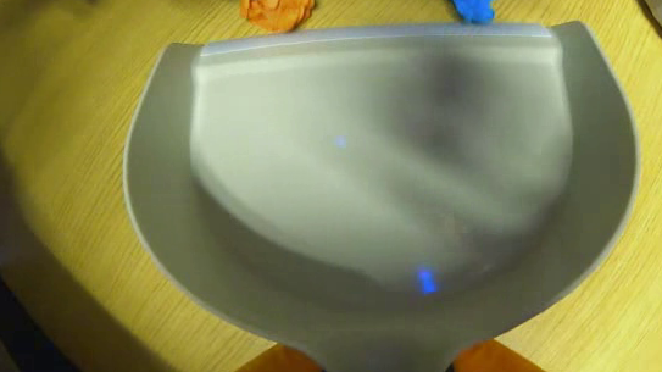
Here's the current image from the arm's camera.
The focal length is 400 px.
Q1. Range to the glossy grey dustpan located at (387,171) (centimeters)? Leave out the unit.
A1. 17.3

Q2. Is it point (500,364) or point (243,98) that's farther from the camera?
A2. point (243,98)

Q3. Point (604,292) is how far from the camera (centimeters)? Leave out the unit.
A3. 16.4

